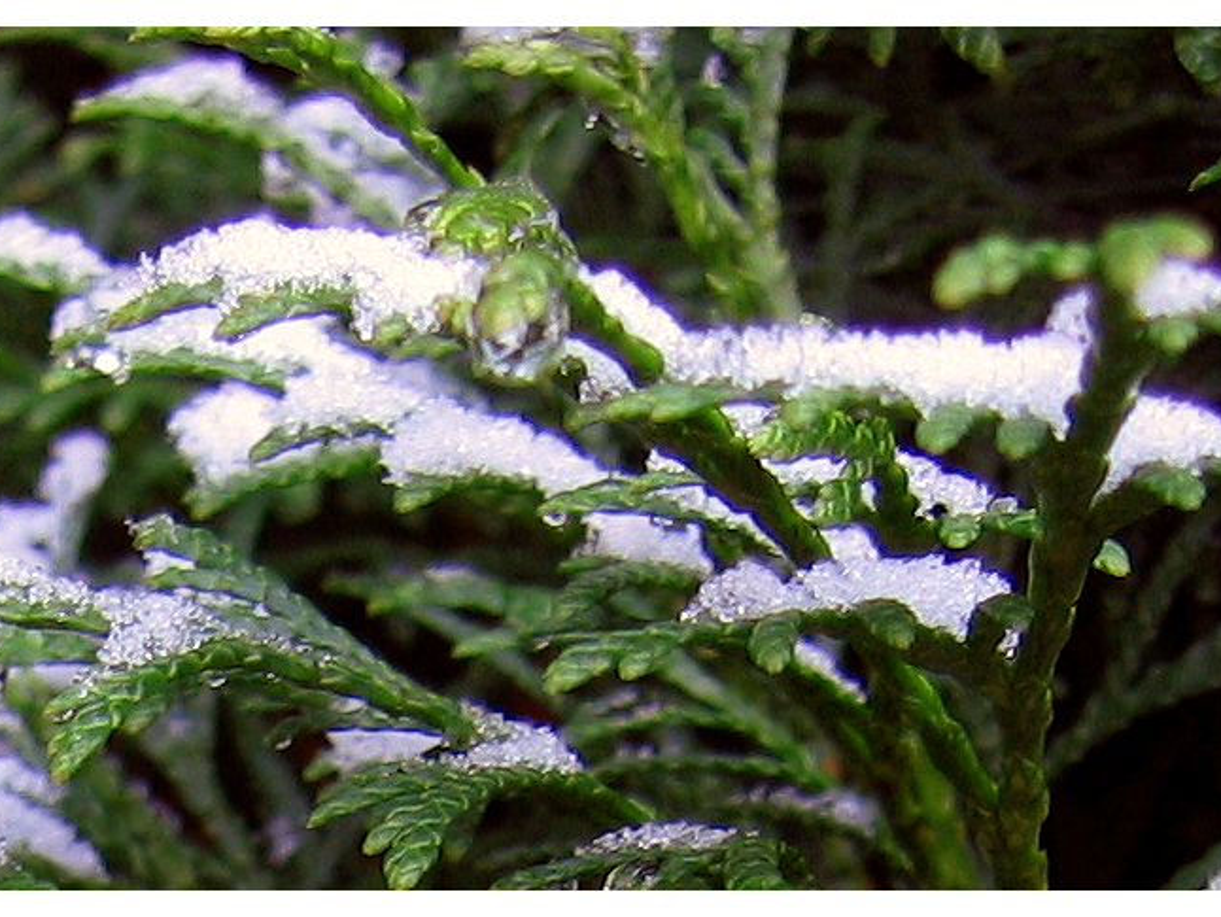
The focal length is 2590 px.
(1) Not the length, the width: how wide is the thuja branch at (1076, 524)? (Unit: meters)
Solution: roughly 0.004 m
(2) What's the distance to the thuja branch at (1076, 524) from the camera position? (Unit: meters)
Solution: roughly 0.143 m
